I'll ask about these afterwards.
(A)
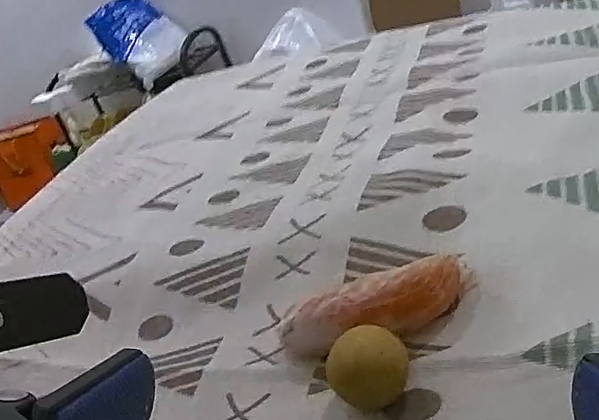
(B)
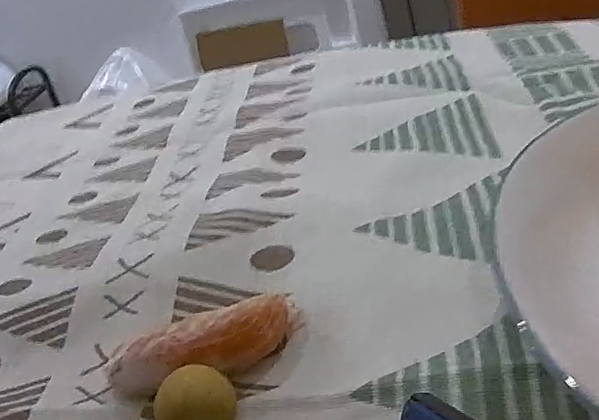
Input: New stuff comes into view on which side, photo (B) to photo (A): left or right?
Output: left
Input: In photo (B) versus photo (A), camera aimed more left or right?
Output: right
